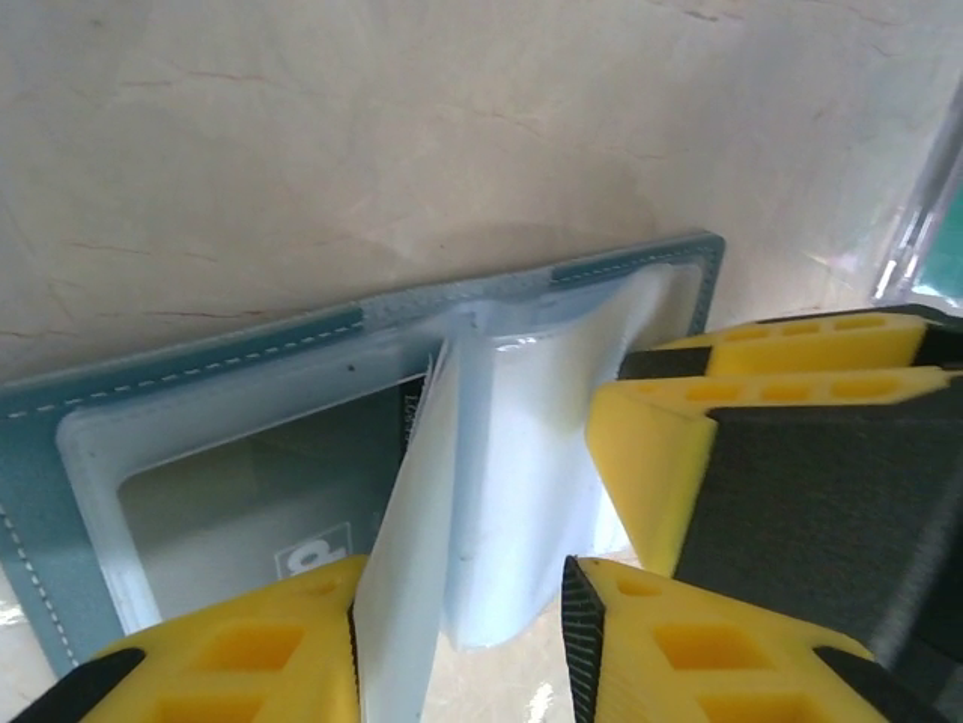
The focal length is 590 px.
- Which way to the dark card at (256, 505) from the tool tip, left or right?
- That's left.
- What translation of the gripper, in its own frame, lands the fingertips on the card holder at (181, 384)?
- Measured from the fingertips in the gripper's frame, the card holder at (181, 384) lies 4.3 centimetres to the left, 3.2 centimetres up and 0.7 centimetres forward.
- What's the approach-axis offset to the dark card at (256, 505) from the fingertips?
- Still 1.1 centimetres.
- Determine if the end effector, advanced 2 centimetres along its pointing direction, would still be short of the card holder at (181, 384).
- No.
